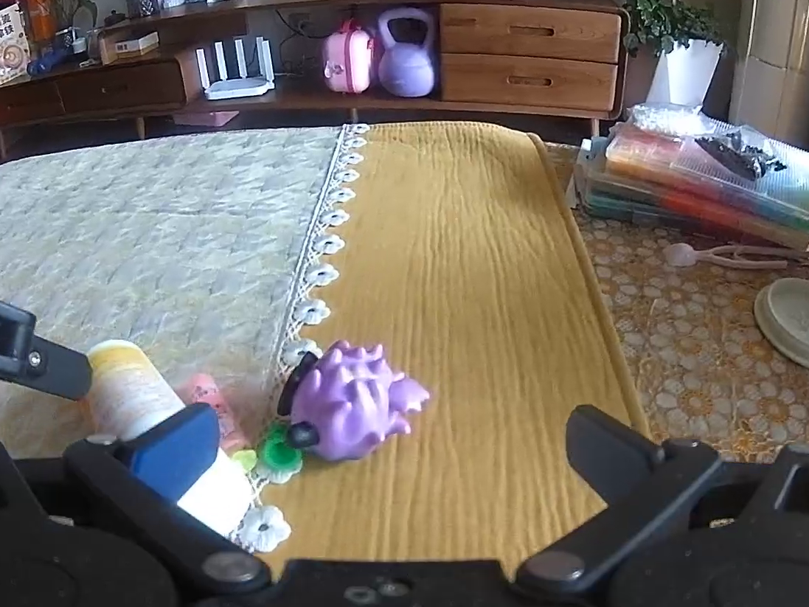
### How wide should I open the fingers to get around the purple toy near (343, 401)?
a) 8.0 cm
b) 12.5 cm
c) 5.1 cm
c

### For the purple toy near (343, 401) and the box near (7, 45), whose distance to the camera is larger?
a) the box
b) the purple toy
a

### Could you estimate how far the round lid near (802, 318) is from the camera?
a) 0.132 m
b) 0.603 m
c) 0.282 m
c

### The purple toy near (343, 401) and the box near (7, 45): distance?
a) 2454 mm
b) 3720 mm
a

